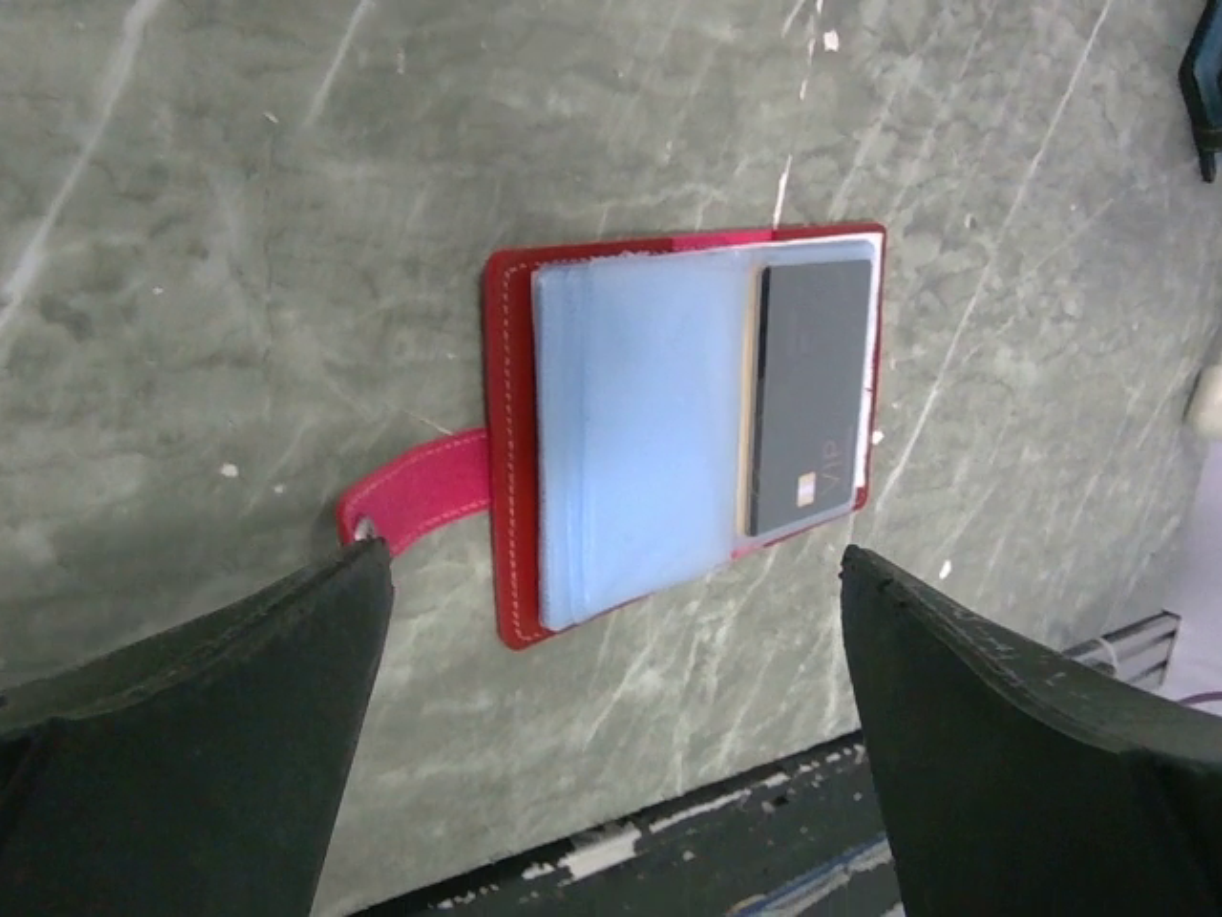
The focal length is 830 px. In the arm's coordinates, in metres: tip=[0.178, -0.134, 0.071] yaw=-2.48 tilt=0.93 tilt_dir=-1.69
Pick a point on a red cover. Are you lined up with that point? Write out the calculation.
Red cover: pixel (510, 266)
Spot straight below the gripper: (435, 481)
Error right in the image ≈ 0.018 m
Error up in the image ≈ 0.049 m
Image right, in the arm's axes = (cos(yaw), sin(yaw)) = (cos(-2.48), sin(-2.48)) = (-0.789, -0.614)
Image up, in the arm's axes = (-sin(yaw), cos(yaw)) = (0.614, -0.789)
Move = error right * image right + error up * image up = 0.018 * (-0.789, -0.614) + 0.049 * (0.614, -0.789) = (0.016, -0.050) m
Target = tip + move = (0.178, -0.134) + (0.016, -0.050) = (0.194, -0.184) m
Distance to move = sqrt(0.016^2 + (-0.050)^2) = 0.052 m
Lined up (within 0.02 m)? 0.052 >= 0.02, so no
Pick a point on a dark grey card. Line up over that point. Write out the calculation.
Dark grey card: pixel (814, 295)
Spot straight below the gripper: (435, 481)
Error right in the image ≈ 0.127 m
Error up in the image ≈ 0.038 m
Image right, in the arm's axes = (cos(yaw), sin(yaw)) = (cos(-2.48), sin(-2.48)) = (-0.789, -0.614)
Image up, in the arm's axes = (-sin(yaw), cos(yaw)) = (0.614, -0.789)
Move = error right * image right + error up * image up = 0.127 * (-0.789, -0.614) + 0.038 * (0.614, -0.789) = (-0.077, -0.108) m
Target = tip + move = (0.178, -0.134) + (-0.077, -0.108) = (0.101, -0.242) m
Distance to move = sqrt((-0.077)^2 + (-0.108)^2) = 0.133 m
Lined up before the move (within 0.02 m)? 0.133 >= 0.02, so no
